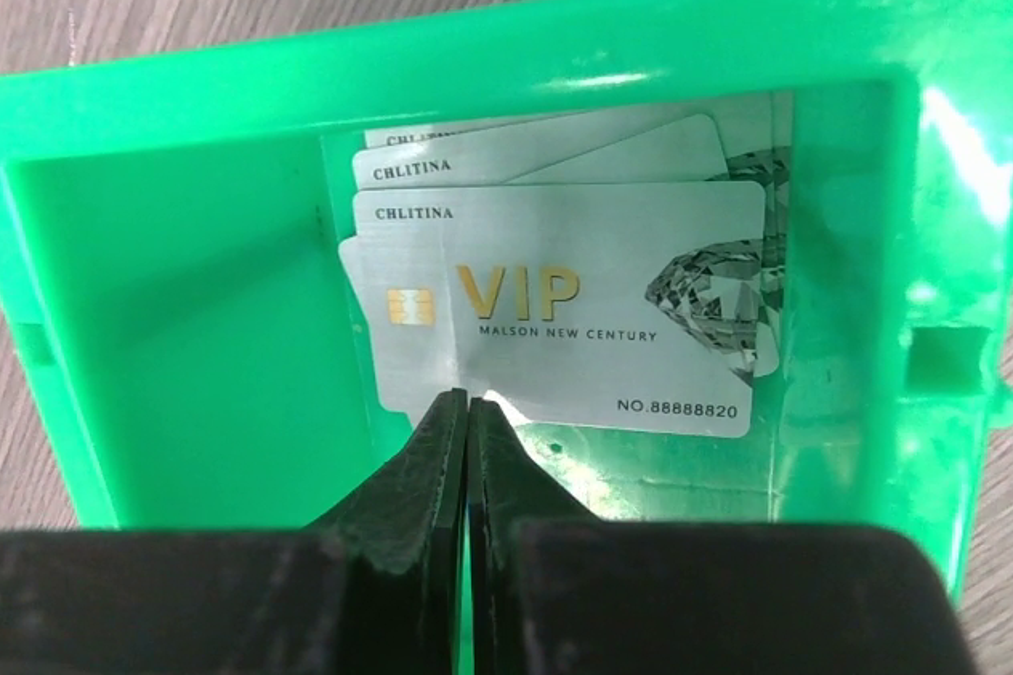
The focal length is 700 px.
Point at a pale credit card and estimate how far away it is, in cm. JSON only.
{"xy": [561, 297], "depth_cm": 14.8}
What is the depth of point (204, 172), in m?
0.12
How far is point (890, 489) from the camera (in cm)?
6.9
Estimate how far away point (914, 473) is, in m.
0.07
